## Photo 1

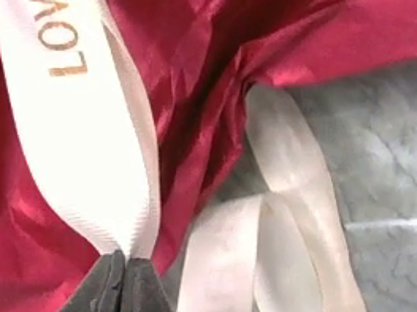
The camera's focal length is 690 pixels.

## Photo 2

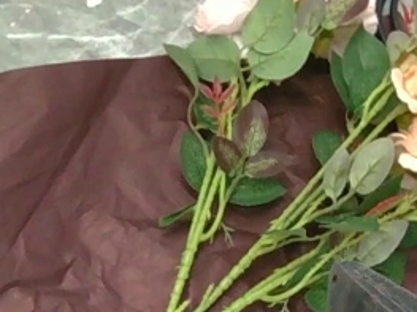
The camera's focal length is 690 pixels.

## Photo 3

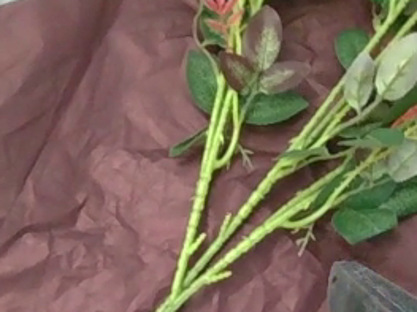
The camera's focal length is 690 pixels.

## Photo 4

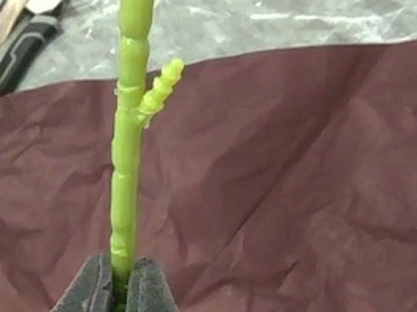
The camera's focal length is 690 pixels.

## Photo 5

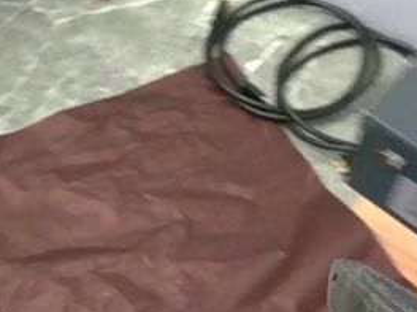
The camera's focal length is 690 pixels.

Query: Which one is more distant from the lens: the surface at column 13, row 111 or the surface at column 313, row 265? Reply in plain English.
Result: The surface at column 13, row 111 is deeper.
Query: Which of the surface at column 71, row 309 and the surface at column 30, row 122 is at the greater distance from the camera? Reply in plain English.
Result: The surface at column 30, row 122 sits farther back.
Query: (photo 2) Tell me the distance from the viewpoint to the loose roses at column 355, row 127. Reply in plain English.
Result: It's about 45.7 centimetres away.
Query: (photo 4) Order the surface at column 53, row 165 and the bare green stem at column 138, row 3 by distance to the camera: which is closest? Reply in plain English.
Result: The bare green stem at column 138, row 3, it seems.
